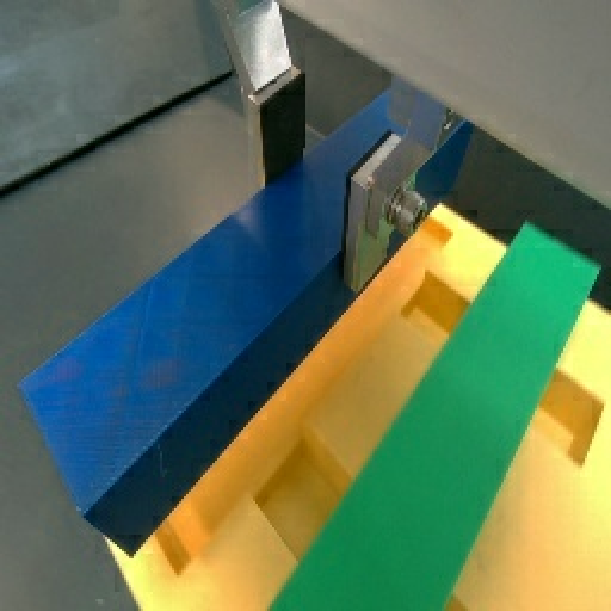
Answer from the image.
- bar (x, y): column 215, row 335
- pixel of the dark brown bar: Not in this picture
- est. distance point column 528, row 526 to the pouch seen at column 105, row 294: No pouch in this image
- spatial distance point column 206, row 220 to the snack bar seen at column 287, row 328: Not in the image
